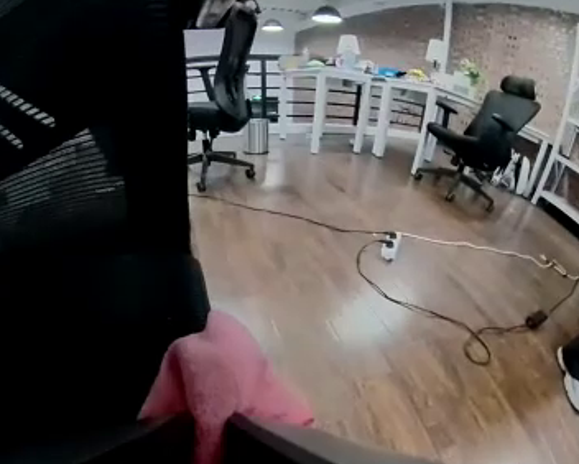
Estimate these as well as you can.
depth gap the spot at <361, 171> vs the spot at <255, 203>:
678mm
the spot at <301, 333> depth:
683mm
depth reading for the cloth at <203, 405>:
83mm
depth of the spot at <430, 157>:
2570mm
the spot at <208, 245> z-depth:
1005mm
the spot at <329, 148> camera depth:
2633mm
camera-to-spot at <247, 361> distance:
110mm
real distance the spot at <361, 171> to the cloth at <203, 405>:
2151mm
